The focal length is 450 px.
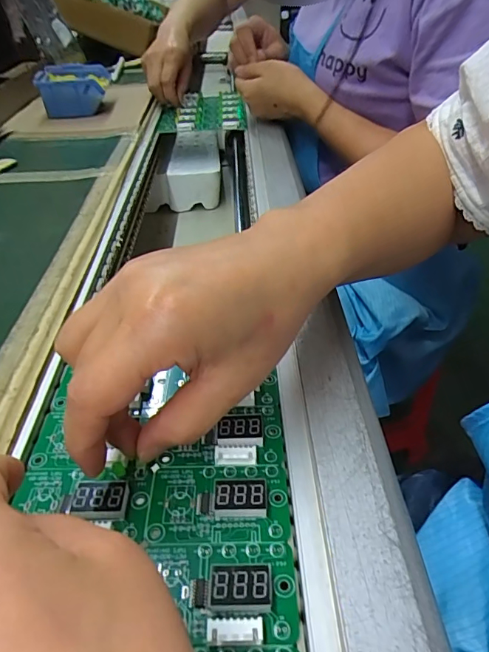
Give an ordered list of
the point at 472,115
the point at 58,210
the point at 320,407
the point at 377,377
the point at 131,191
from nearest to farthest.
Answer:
the point at 320,407, the point at 472,115, the point at 58,210, the point at 131,191, the point at 377,377

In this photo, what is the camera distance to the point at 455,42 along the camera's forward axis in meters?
0.417

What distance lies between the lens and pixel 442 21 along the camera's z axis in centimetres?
41.4

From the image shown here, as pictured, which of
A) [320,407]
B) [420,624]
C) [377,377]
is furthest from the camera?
[377,377]

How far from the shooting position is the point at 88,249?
1.186ft

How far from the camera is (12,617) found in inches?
3.54

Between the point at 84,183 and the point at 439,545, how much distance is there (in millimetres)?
453

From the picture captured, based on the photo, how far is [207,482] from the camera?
21.2cm

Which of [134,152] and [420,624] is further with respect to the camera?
[134,152]

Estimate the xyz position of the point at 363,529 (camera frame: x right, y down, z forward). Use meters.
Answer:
(0.048, 0.082, 0.182)

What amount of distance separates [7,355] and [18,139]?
0.472 m

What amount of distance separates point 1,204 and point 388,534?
17.48 inches

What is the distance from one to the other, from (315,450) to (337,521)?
0.035 metres

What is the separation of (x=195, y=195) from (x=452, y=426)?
80.3cm

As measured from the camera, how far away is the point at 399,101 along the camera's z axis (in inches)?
20.63

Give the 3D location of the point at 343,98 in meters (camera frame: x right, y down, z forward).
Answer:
(0.120, -0.277, 0.548)

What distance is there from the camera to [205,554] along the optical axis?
0.187m

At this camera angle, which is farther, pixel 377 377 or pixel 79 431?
pixel 377 377

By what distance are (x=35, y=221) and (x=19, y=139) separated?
27.7cm

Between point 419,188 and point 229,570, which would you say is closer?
point 229,570

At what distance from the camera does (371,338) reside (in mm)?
624

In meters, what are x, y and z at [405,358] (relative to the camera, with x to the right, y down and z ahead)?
(0.256, 0.051, 0.717)

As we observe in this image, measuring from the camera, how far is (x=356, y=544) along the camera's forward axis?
178 millimetres
